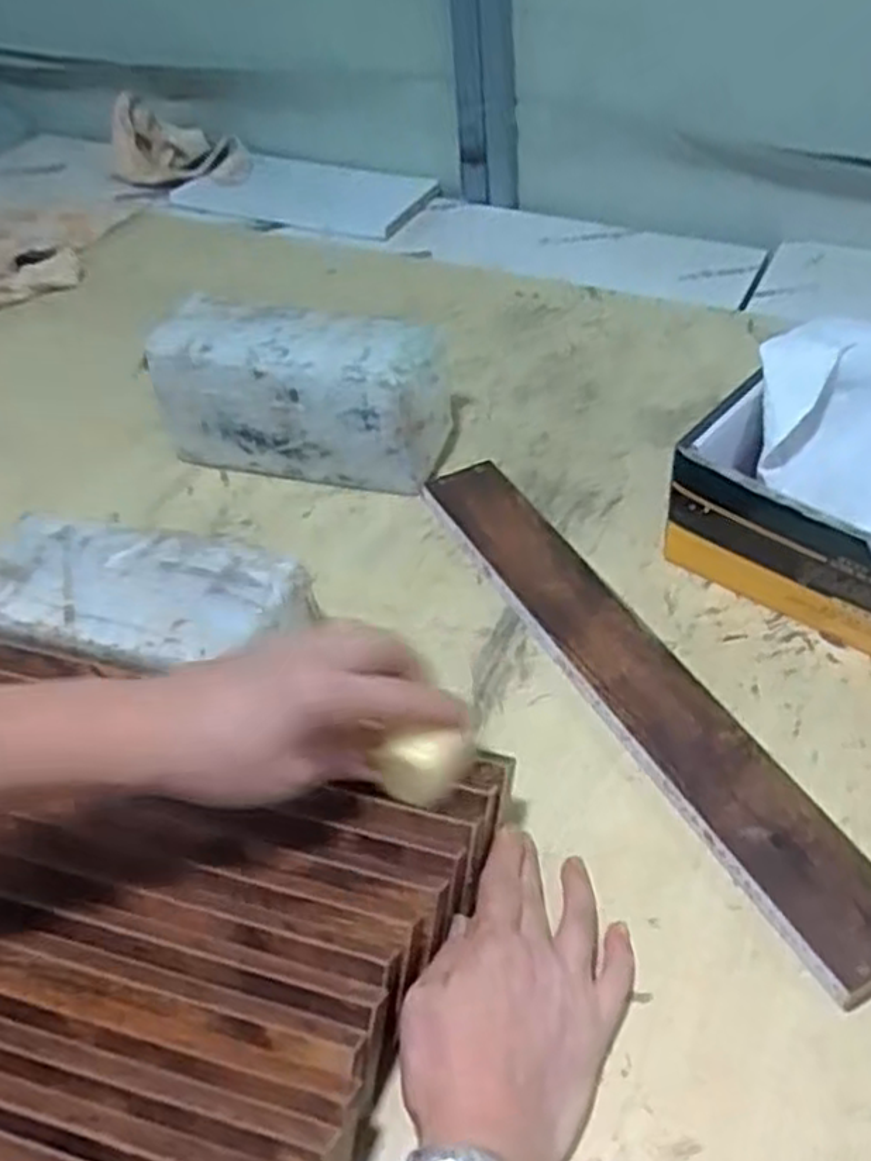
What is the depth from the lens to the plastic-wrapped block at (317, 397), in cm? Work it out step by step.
Edge pixels: (147, 374), (453, 410)
Real span across the line of sight: about 23.5 cm
Span in the image = sqrt((453 - 147)^2 + (410 - 374)^2) = 308 px
Focal length: about 970 px
Depth = focal length * real span / span in the image = 970 * 23.5 / 308 = 74.0 cm
